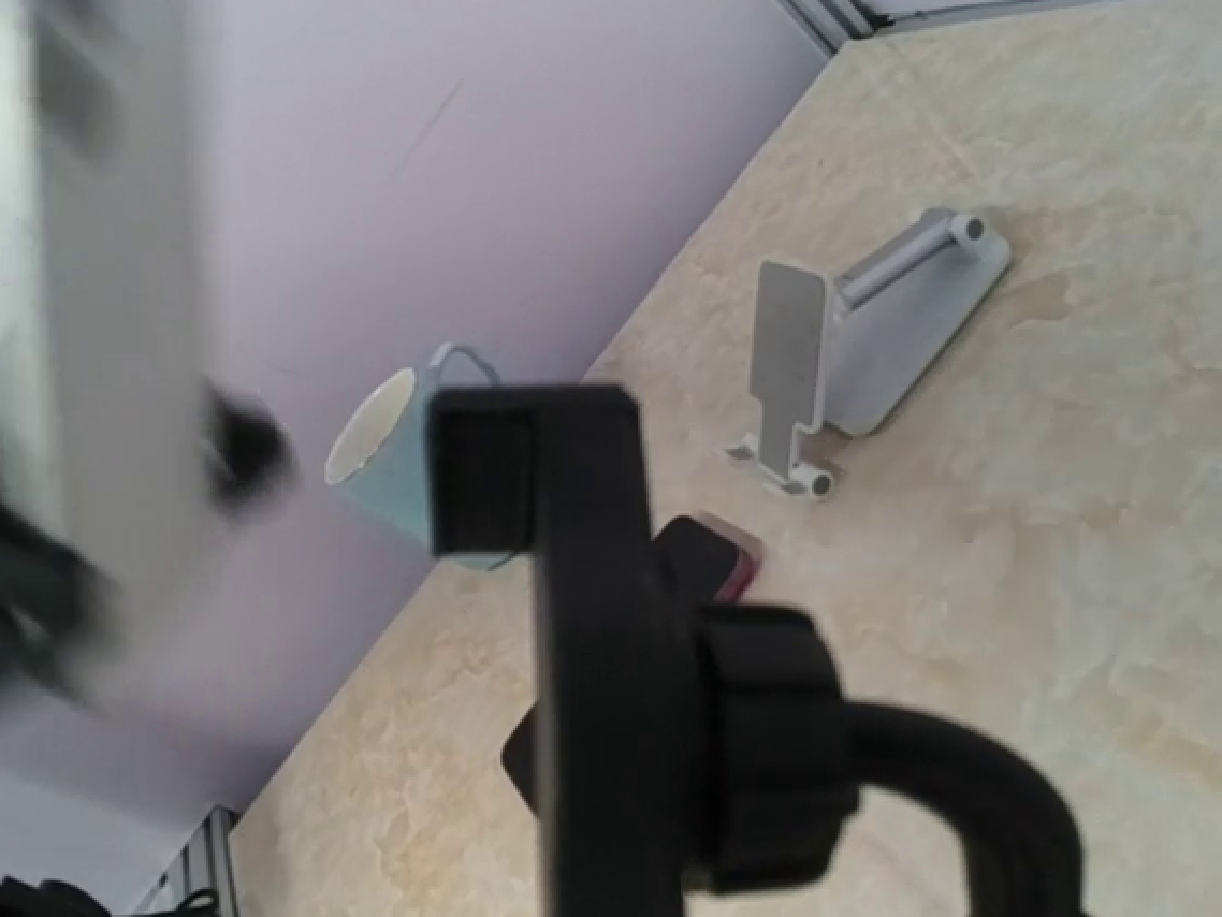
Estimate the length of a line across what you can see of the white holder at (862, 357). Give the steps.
True size ≈ 14.5 cm
Edges: (733, 458), (933, 208)
Size in pixels = √((933 − 733)² + (458 − 208)²) = 320 px
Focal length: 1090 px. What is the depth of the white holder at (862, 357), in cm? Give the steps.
Depth = focal length × true size ÷ size in pixels = 1090 × 14.5 ÷ 320 = 49.4 cm
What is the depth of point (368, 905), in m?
0.538
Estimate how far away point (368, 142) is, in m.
0.688
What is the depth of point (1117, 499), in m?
0.332
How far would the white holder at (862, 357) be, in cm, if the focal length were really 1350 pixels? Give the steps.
Depth = focal length × true size ÷ size in pixels = 1350 × 14.5 ÷ 320 = 61.2 cm
